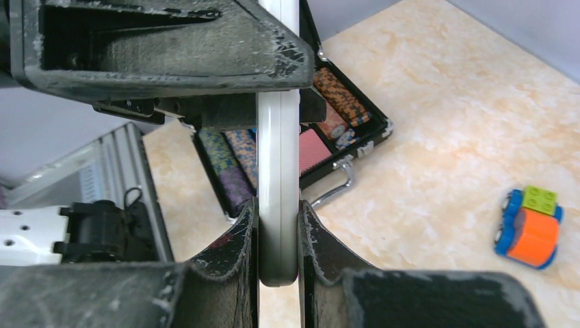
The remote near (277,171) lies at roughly 11.6 centimetres from the camera.
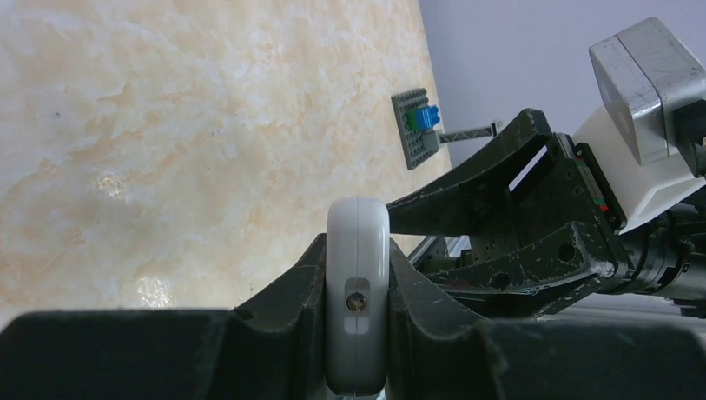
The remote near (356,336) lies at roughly 9.4 centimetres from the camera.
